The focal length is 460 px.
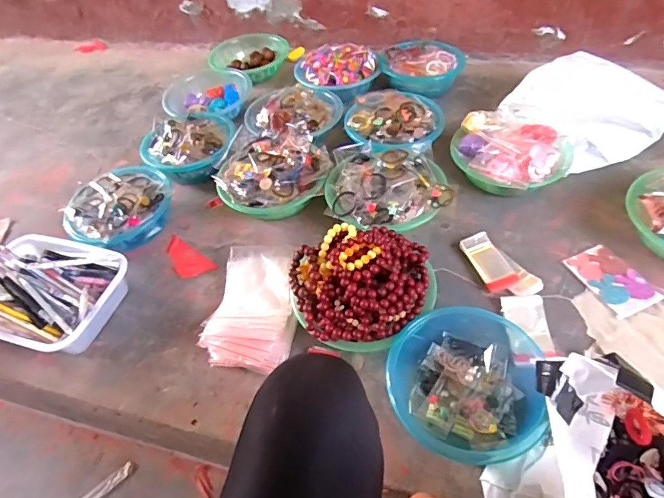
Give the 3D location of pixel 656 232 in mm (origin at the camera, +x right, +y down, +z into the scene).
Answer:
(562, -29, 790)

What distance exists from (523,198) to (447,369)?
452 millimetres

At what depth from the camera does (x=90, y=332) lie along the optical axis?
80.0cm

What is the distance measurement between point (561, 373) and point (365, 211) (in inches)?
18.56

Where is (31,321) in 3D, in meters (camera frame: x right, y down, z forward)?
(-0.514, 0.124, 0.780)

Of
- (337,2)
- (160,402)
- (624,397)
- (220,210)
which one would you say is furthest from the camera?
(337,2)

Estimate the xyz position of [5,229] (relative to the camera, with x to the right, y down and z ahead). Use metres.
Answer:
(-0.746, -0.045, 1.043)

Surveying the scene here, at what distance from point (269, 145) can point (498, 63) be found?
773 millimetres

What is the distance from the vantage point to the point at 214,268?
0.912 meters

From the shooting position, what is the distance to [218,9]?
1434 millimetres

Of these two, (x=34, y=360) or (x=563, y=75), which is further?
(x=563, y=75)

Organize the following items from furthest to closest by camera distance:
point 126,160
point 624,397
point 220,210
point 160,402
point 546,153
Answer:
point 126,160
point 220,210
point 546,153
point 160,402
point 624,397

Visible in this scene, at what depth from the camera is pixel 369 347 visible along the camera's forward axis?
700 millimetres

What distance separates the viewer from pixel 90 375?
779 mm

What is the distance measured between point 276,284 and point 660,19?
1187 mm

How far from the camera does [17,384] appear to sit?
81.8 cm

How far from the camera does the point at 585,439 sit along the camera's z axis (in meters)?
0.507

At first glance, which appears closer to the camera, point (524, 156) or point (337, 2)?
point (524, 156)

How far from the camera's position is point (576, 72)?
1100 mm

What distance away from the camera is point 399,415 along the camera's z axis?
643 mm

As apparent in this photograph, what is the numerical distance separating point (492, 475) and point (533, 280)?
1.144 feet

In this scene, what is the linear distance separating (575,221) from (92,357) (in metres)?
0.949

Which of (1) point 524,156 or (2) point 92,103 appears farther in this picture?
(2) point 92,103
